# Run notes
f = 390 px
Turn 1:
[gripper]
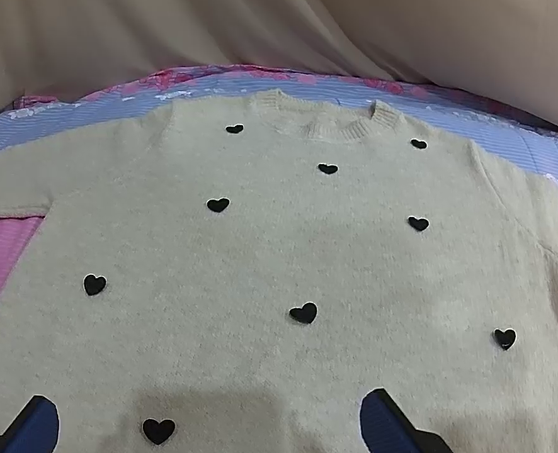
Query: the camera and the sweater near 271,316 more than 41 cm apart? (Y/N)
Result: N
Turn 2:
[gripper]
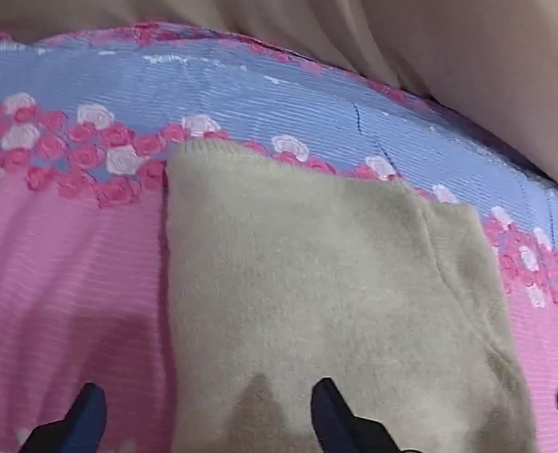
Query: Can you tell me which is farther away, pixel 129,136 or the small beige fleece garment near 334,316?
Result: Pixel 129,136
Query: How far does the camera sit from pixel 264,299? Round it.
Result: Roughly 20 cm
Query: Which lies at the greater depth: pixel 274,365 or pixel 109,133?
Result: Pixel 109,133
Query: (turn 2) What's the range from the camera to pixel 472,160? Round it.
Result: Roughly 51 cm
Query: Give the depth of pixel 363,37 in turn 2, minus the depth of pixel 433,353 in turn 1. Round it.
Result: 25 cm
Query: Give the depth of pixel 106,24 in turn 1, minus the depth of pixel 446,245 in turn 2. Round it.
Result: 27 cm
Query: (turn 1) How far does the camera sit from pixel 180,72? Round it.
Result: Roughly 63 cm
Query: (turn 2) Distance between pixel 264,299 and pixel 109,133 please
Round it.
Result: Roughly 24 cm
